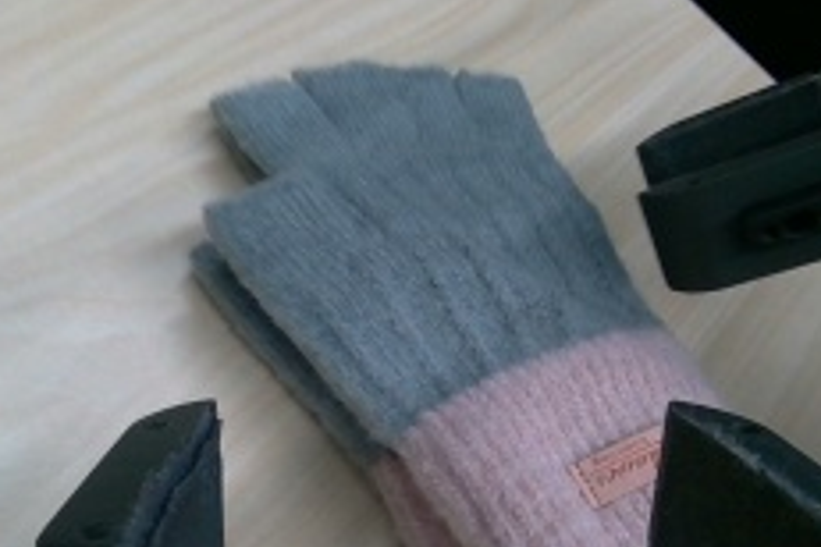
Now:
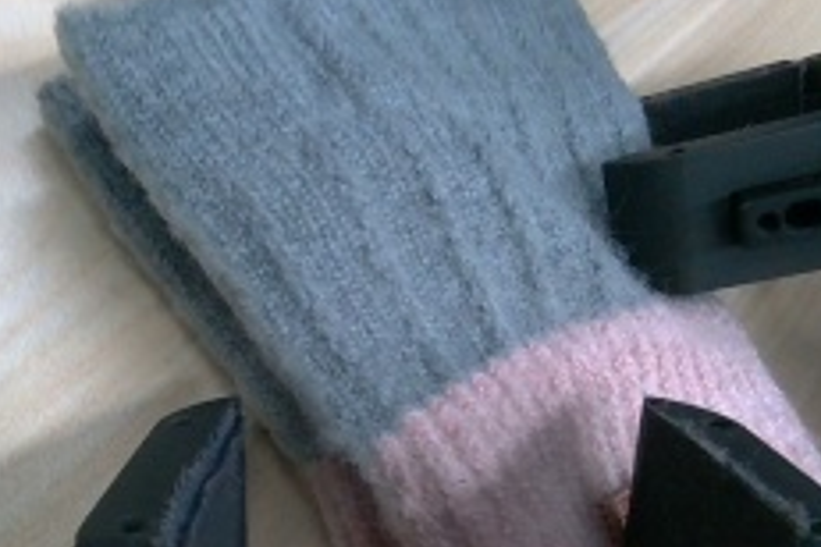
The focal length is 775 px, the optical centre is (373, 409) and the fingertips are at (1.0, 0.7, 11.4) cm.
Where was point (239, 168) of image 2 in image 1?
[312, 281]
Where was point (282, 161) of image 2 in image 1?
[337, 274]
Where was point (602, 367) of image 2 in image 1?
[565, 378]
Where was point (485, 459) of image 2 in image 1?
[473, 436]
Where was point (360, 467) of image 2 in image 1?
[397, 451]
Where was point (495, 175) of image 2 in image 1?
[478, 264]
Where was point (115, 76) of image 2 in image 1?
[238, 238]
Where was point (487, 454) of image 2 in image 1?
[474, 433]
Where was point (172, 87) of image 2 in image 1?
[269, 239]
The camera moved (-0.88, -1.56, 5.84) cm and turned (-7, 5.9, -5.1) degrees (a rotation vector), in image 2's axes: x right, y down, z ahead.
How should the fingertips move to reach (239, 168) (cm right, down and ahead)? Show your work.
Same point in image 1: (312, 281)
Lens distortion: small
Without the rotation = (312, 281) rotated by (7, -5.9, 5.1) degrees = (244, 170)
Shift in x = 244 - 239 = 5 px, too small to triangulate
Estimated depth ≈ 10.8 cm
Right of the camera = (x - centre x) · depth / focal length = (239 - 373) · 10.8 / 775 = -1.9 cm
Down from the camera = (y - centre y) · depth / focal length = (168 - 409) · 10.8 / 775 = -3.4 cm
Offset = (right, down, depth) - fingertips = (-1.9, -3.4, 10.8) - (1.0, 0.7, 11.4) = (-2.9, -4.1, -0.6) cm
Is that point where the fingertips would close? no
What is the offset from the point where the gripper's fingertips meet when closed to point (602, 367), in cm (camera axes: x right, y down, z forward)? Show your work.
Same point in image 1: (565, 378)
Lens distortion: small
Without the rotation = (565, 378) rotated by (7, -5.9, 5.1) degrees = (490, 297)
Shift in x = 490 - 602 = -112 px
Pixels from centre = 490 - 373 = 117 px
Depth = (focal length · move right - pixels from centre · move ahead) / shift = (775 · (-0.88) - 117 · 5.84) / (-112) = (-682 - 683.28) / (-112) = -1365.28 / (-112) = 12.2 cm
Right of the camera = (x - centre x) · depth / focal length = (602 - 373) · 12.2 / 775 = 3.6 cm
Down from the camera = (y - centre y) · depth / focal length = (367 - 409) · 12.2 / 775 = -0.7 cm
Offset = (right, down, depth) - fingertips = (3.6, -0.7, 12.2) - (1.0, 0.7, 11.4) = (2.6, -1.4, 0.8) cm
Is that point where the fingertips would close? maybe
